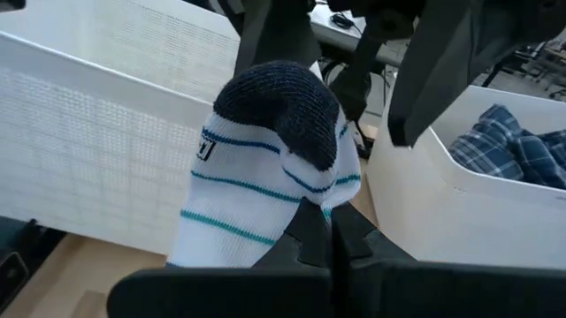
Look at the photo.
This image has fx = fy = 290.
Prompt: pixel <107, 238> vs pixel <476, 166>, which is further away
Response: pixel <476, 166>

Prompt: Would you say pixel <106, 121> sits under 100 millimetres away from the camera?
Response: no

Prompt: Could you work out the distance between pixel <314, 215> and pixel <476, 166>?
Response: 383 millimetres

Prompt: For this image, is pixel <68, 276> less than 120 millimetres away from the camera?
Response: no

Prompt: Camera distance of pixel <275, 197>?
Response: 107 millimetres

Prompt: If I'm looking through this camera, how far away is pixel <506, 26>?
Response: 100 millimetres

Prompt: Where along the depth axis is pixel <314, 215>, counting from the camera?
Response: 86 millimetres

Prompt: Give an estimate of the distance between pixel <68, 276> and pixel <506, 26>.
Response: 410 millimetres

